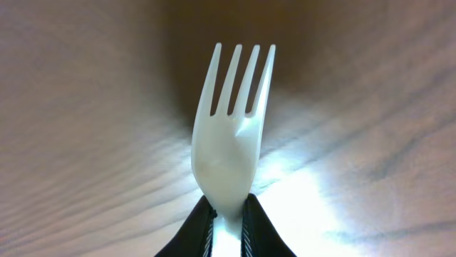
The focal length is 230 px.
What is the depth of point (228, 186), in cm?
9.7
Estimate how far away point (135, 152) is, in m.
0.112
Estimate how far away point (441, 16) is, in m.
0.079
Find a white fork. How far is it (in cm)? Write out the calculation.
Position in the image: (226, 135)
Edge pixels: (194, 123), (262, 133)
Apparent size = √((262 − 194)² + (133 − 123)²) = 69 px
Physical size ≈ 3.0 cm
Distance from the camera = focal length × physical size / apparent size = 230 × 3.0 / 69 = 10.0 cm
